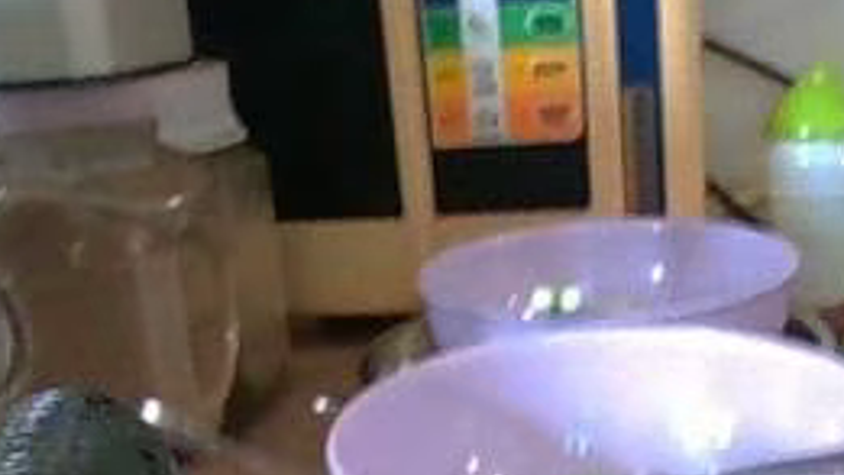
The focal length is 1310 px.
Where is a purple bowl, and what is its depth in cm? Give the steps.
Pixel: (638, 269)
Endpoints: (421, 288), (793, 269)
Size in the image = √((793 − 421)² + (288 − 269)²) = 372 px
Physical size ≈ 14.3 cm
Distance from the camera = focal length × physical size ÷ size in the image = 1310 × 14.3 ÷ 372 = 50.4 cm
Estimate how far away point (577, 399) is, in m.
0.40
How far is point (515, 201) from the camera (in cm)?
58.7
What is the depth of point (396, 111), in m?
0.58
